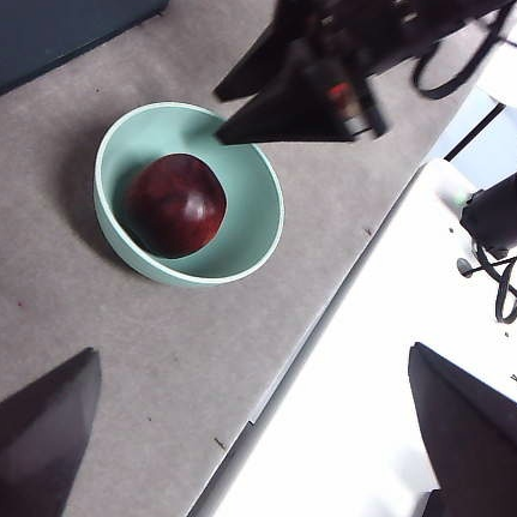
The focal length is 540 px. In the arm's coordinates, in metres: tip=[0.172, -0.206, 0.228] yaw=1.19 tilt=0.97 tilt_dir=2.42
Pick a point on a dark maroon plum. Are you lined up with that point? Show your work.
Dark maroon plum: at (176, 198)
Spot straight below the gripper: (85, 472)
Offset right in the image ~ 0.021 m
Offset up in the image ~ 0.140 m
Image right, in the arm's axes = (cos(yaw), sin(yaw)) = (cos(1.19), sin(1.19)) = (0.372, 0.928)
Image up, in the arm's axes = (-sin(yaw), cos(yaw)) = (-0.928, 0.372)
Move = offset right * image right + offset up * image up = 0.021 * (0.372, 0.928) + 0.140 * (-0.928, 0.372) = (-0.122, 0.072) m
Goal = tip + move = (0.172, -0.206) + (-0.122, 0.072) = (0.050, -0.134) m
Length of the move = sqrt((-0.122)**2 + 0.072**2) = 0.142 m
Lined up (within 0.02 m)? 0.142 >= 0.02, so no
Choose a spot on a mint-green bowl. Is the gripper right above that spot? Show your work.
Mint-green bowl: at (157, 130)
Spot straight below the gripper: (85, 472)
Offset right in the image ~ 0.009 m
Offset up in the image ~ 0.203 m
Image right, in the arm's axes = (cos(yaw), sin(yaw)) = (cos(1.19), sin(1.19)) = (0.372, 0.928)
Image up, in the arm's axes = (-sin(yaw), cos(yaw)) = (-0.928, 0.372)
Move = offset right * image right + offset up * image up = 0.009 * (0.372, 0.928) + 0.203 * (-0.928, 0.372) = (-0.185, 0.084) m
Goal = tip + move = (0.172, -0.206) + (-0.185, 0.084) = (-0.013, -0.122) m
Length of the move = sqrt((-0.185)**2 + 0.084**2) = 0.203 m
Lined up (within 0.02 m)? 0.203 >= 0.02, so no
